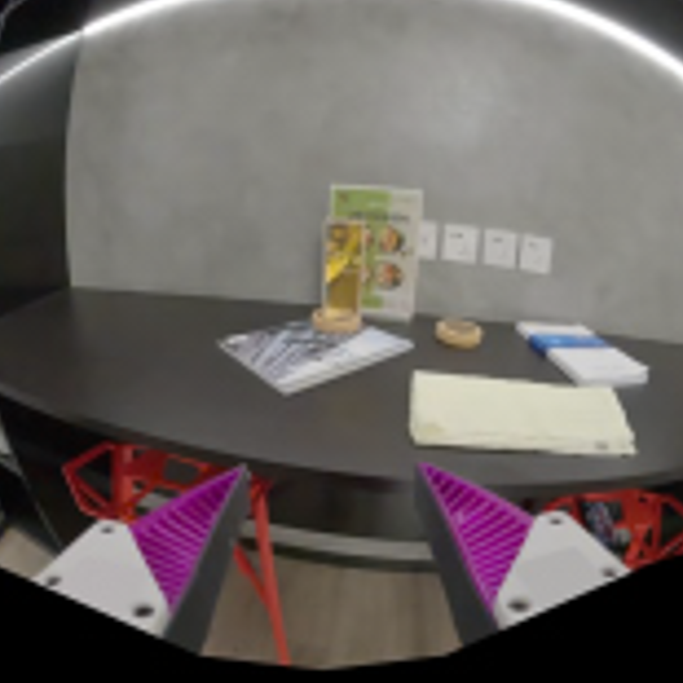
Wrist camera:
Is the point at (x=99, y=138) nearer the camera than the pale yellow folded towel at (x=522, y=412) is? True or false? False.
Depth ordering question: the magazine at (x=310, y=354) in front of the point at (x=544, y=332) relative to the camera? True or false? True.
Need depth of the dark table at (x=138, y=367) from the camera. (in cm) I'd estimate 60.5 cm.
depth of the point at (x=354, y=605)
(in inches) It's roughly 44.8 in from the lens.
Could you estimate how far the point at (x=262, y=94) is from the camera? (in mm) Close to 818 mm.
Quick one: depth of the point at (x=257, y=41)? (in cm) About 76.4 cm.
